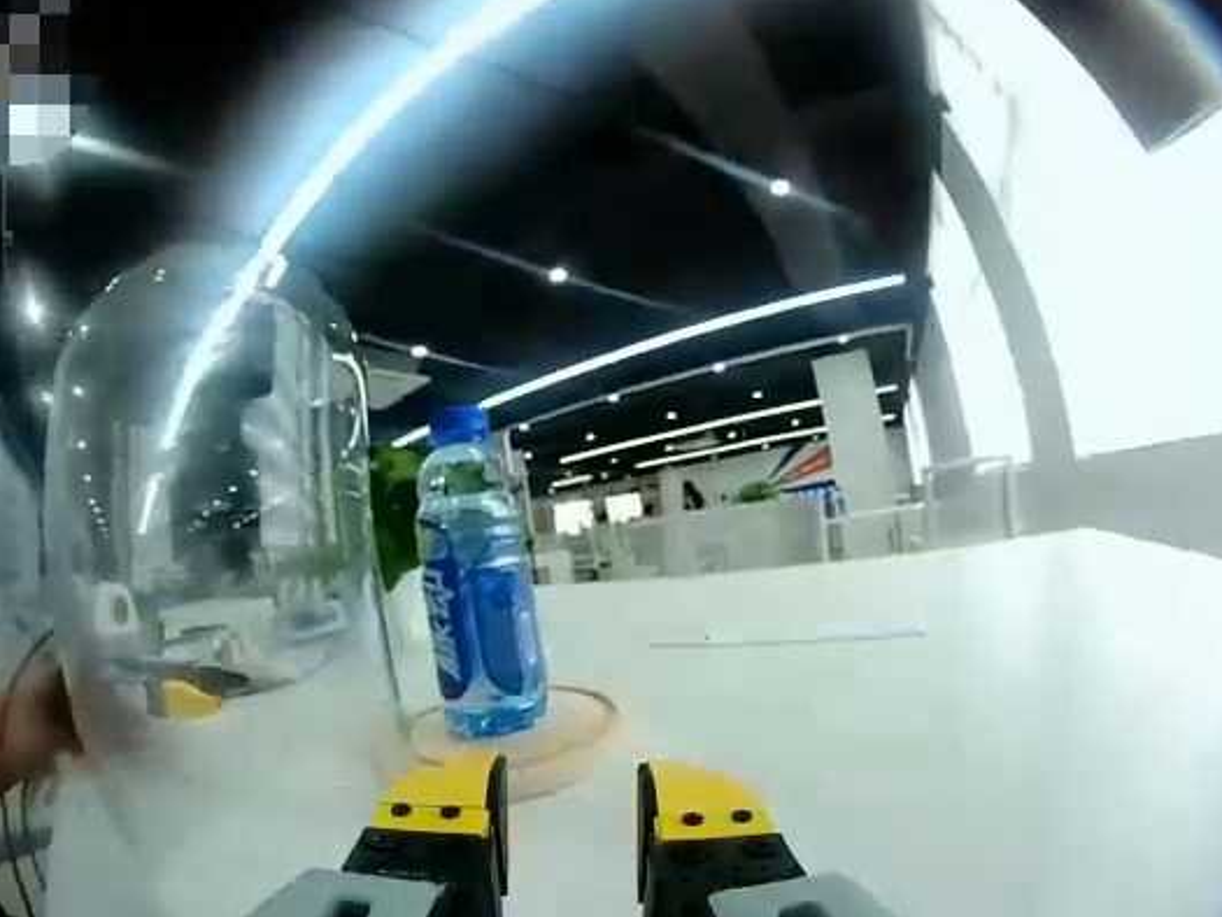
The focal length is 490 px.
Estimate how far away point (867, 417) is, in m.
4.57
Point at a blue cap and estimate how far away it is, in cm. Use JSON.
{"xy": [459, 422], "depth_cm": 30.9}
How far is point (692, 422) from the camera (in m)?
5.25
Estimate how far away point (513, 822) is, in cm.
20.0
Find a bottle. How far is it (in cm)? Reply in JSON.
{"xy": [475, 573], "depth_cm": 28.5}
